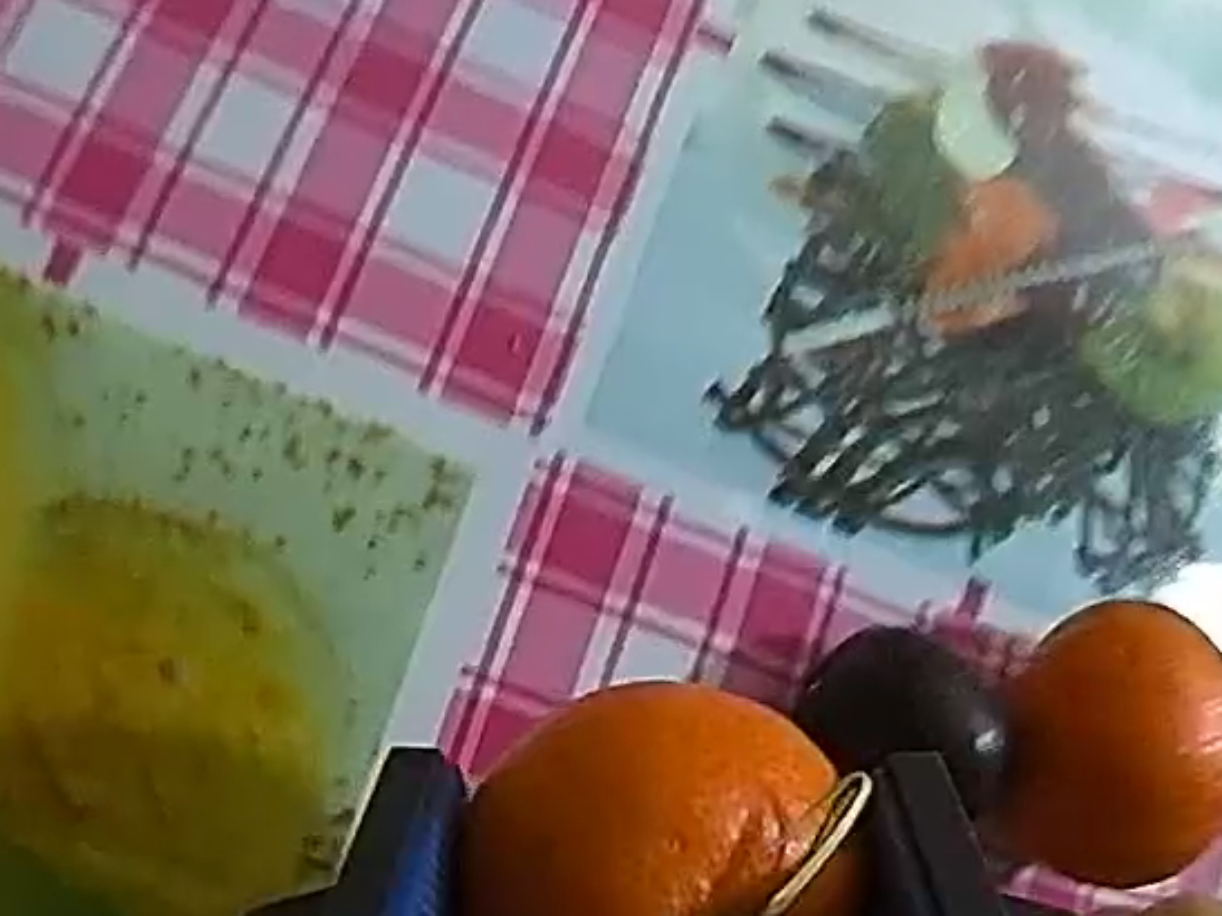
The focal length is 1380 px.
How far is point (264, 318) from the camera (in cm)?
15.8
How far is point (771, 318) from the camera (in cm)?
18.0
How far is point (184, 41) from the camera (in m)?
0.161
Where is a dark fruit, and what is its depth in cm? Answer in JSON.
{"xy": [890, 691], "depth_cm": 15.5}
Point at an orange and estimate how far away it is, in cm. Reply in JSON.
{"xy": [1127, 711], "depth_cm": 15.1}
